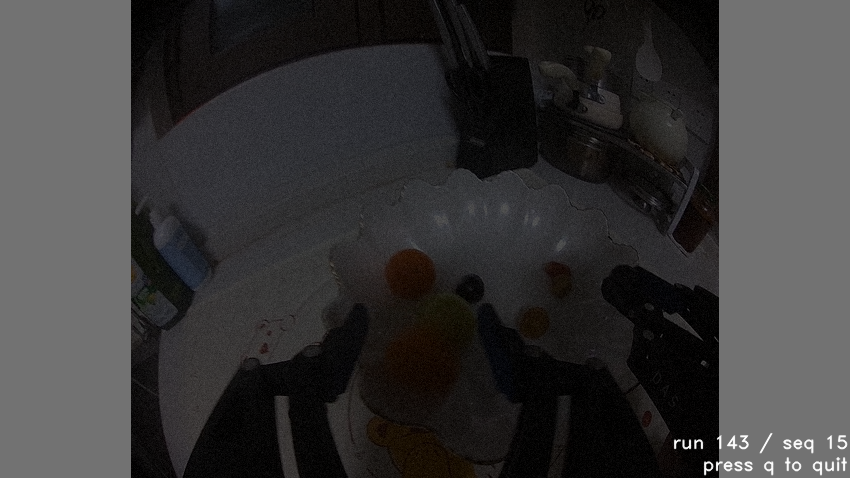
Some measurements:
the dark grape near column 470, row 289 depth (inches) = 7.7
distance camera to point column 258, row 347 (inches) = 7.3
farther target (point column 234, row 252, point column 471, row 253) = point column 234, row 252
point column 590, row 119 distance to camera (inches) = 12.2
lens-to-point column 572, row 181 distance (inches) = 15.7
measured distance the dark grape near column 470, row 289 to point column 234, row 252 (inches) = 15.2
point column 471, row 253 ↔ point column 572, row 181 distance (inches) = 13.5
